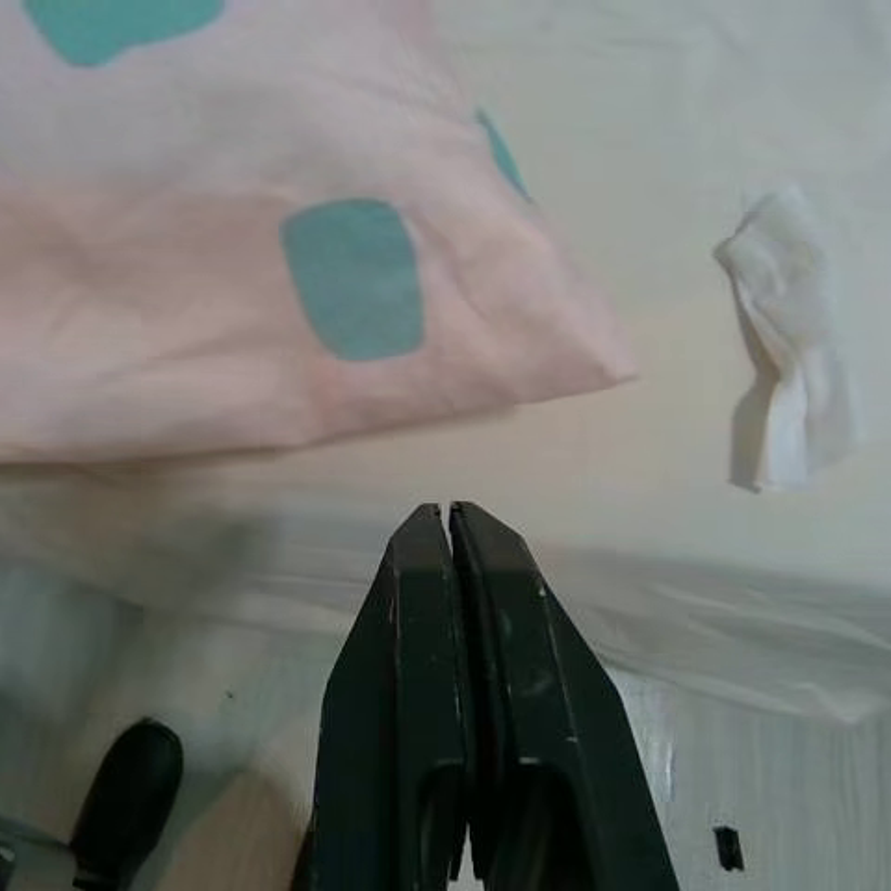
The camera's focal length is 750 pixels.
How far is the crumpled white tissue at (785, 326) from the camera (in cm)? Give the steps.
True span: about 11.7 cm
Edges: (764, 197), (810, 479)
Span in pixels = sqrt((810 - 764)^2 + (479 - 197)^2) = 286 px
Depth = focal length * true span / span in pixels = 750 * 11.7 / 286 = 30.7 cm
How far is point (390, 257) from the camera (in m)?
0.21
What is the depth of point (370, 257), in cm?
21.3
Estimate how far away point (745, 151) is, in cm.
31.4
